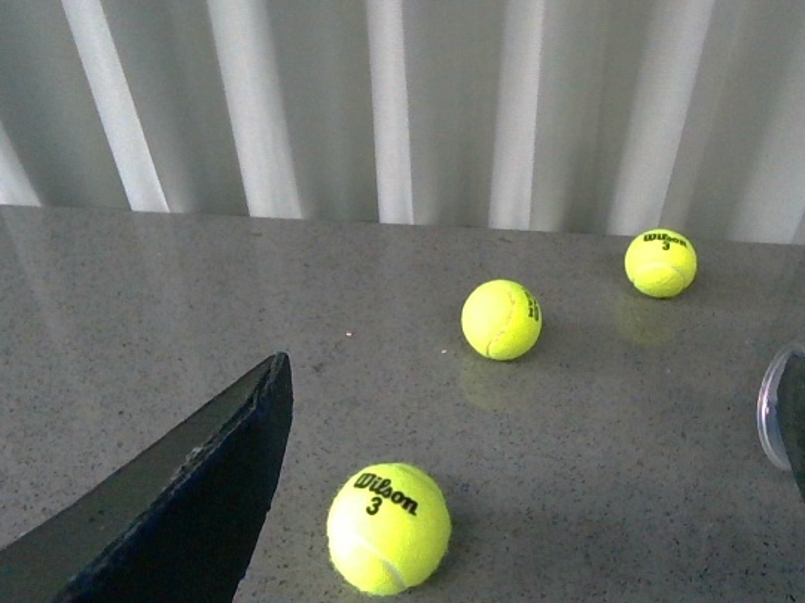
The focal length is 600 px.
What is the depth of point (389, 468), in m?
0.337
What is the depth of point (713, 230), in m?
0.735
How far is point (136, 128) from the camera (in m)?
0.630
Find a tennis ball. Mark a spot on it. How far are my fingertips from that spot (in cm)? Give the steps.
Where the fingertips would meet: at (527, 379), depth ≈ 10.2 cm
Tennis ball: at (389, 517), depth ≈ 30.8 cm
Forward = object depth - fingertip depth = 30.8 - 10.2 = 20.6 cm
Right of the fingertips ≈ -5.4 cm
Down from the fingertips ≈ 11.6 cm
Straight-line distance = √(forward² + right² + down²) = √(20.6² + (-5.4)² + 11.6²) = 24.3 cm
